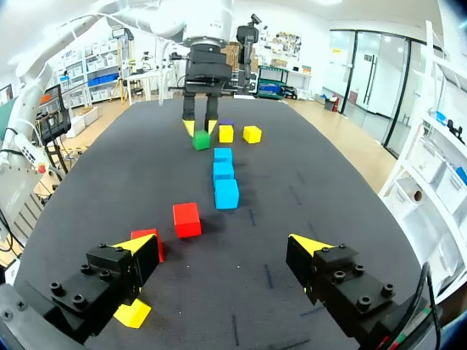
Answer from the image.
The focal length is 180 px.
Relative to where the yellow cube at [251, 133] is, is the red cube at [185, 213] farther from the lens or closer to it?
closer
Check this for me: is the blue cube at [226, 189] narrower than 6 centimeters?
yes
The blue cube at [226, 189] doesn't move. Which direction in the frame, up or down, does the yellow cube at [251, 133] have to travel to reach it?
down
In comparison to the yellow cube at [251, 133], how is the blue cube at [226, 189] placed relative to the camera: closer or farther?
closer
What depth direction, closer to the camera or farther from it, takes the green cube at [202, 138] to the blue cube at [226, 189]?
closer
